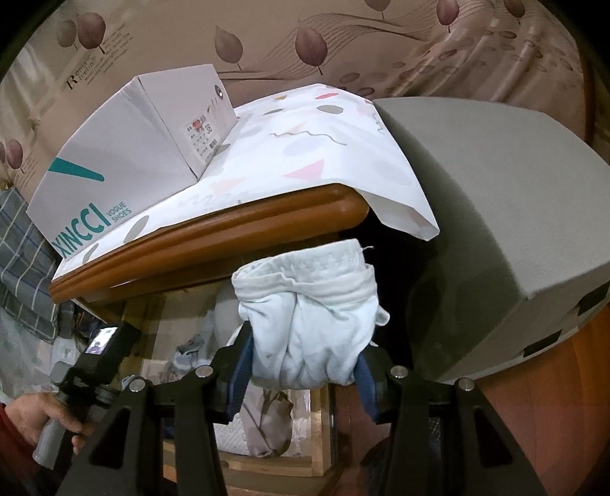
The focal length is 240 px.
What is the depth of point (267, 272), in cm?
10.5
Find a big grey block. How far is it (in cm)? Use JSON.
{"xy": [496, 210], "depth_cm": 11.3}
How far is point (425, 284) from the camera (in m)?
0.254
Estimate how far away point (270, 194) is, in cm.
12.4
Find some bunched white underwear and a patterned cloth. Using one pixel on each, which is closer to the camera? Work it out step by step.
Bunched white underwear: pixel (305, 305), depth: about 10.2 cm
Patterned cloth: pixel (305, 145), depth: about 15.8 cm
Compare the depths: 10.2 < 15.8
Closer to the camera: bunched white underwear
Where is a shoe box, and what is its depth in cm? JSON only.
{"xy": [126, 153], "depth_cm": 13.9}
